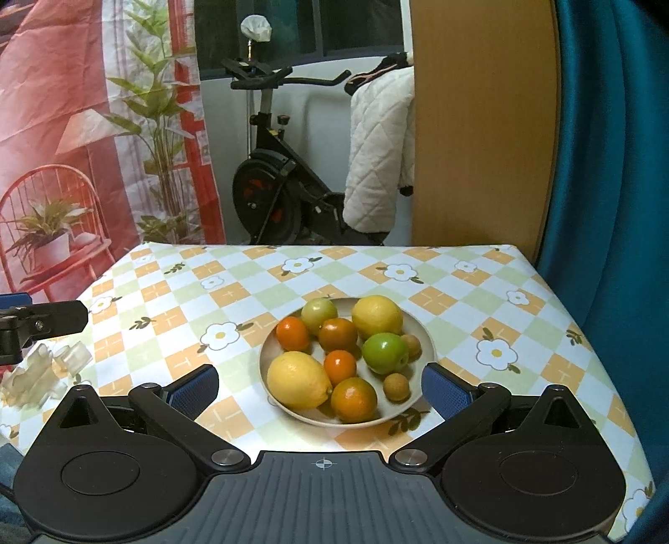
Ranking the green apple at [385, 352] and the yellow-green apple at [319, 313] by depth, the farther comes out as the yellow-green apple.
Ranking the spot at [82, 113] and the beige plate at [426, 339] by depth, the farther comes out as the spot at [82, 113].
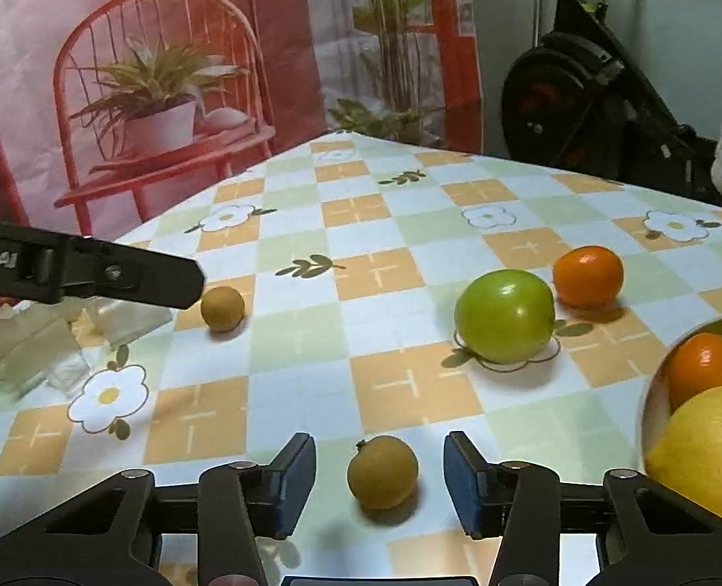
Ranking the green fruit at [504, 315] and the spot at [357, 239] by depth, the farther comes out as the spot at [357, 239].
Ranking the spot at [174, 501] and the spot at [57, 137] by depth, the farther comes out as the spot at [57, 137].
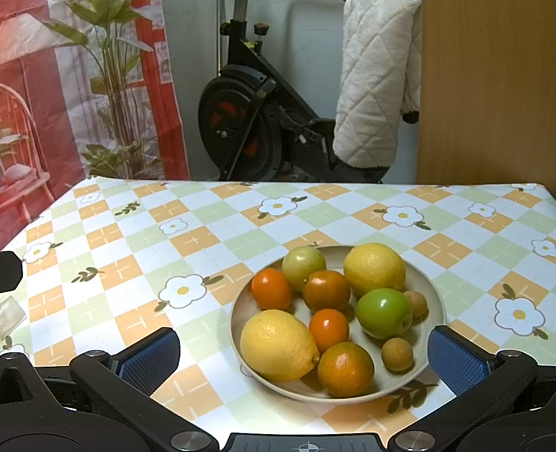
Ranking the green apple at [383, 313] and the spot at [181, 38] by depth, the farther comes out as the spot at [181, 38].
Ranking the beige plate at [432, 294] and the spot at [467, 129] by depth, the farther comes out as the spot at [467, 129].
